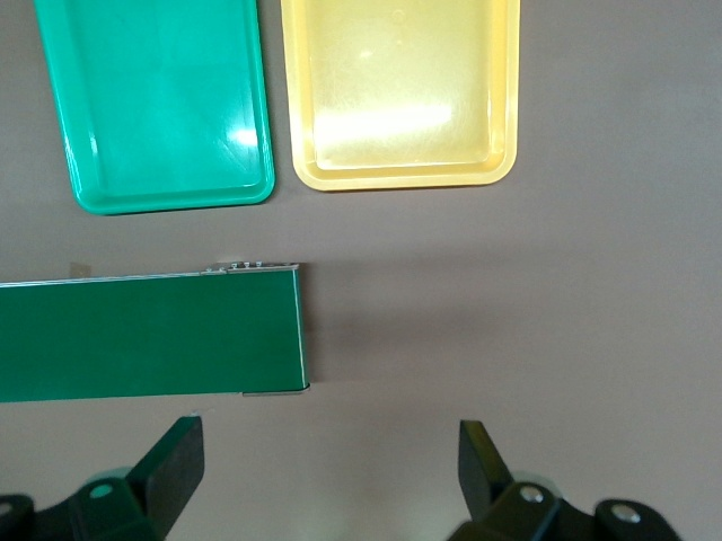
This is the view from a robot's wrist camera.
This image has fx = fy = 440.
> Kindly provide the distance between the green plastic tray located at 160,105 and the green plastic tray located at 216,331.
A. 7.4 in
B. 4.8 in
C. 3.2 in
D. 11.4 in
D
